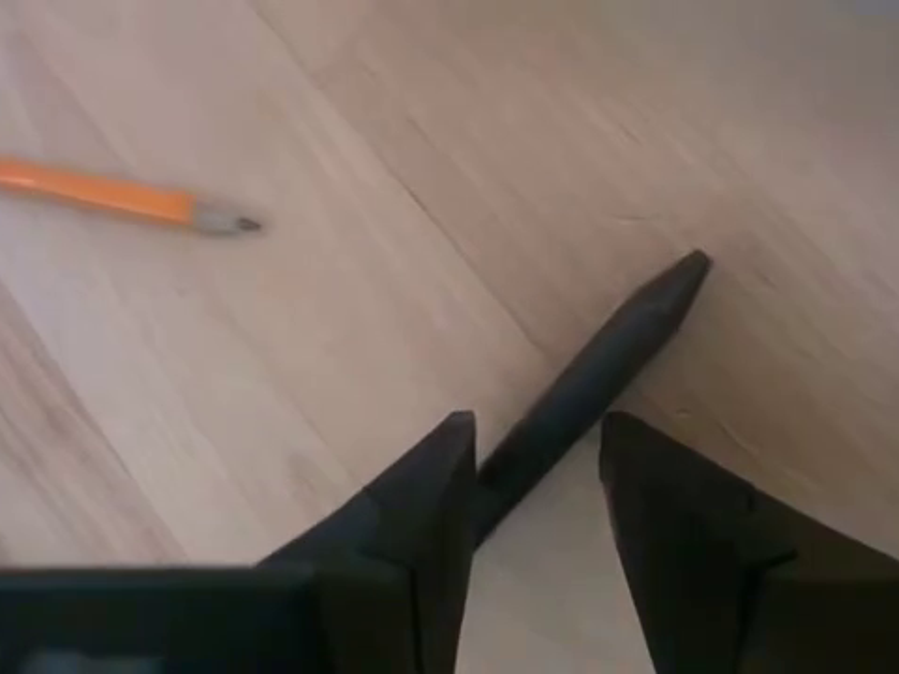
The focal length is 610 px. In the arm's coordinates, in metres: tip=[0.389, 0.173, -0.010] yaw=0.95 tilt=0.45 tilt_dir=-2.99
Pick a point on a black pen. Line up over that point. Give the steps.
Black pen: at (600, 375)
Where the gripper would land: (554, 440)
Gap right in the image: about 0.010 m
Gap up in the image: about 0.013 m
Image right, in the arm's axes = (cos(yaw), sin(yaw)) = (cos(0.95), sin(0.95)) = (0.582, 0.813)
Image up, in the arm's axes = (-sin(yaw), cos(yaw)) = (-0.813, 0.582)
Move = gap right * image right + gap up * image up = 0.010 * (0.582, 0.813) + 0.013 * (-0.813, 0.582) = (-0.005, 0.016) m
Goal = tip + move = (0.389, 0.173) + (-0.005, 0.016) = (0.384, 0.189) m
Length of the move = sqrt((-0.005)^2 + 0.016^2) = 0.017 m
Lined up before the move (within 0.02 m)? 0.017 < 0.02, so yes
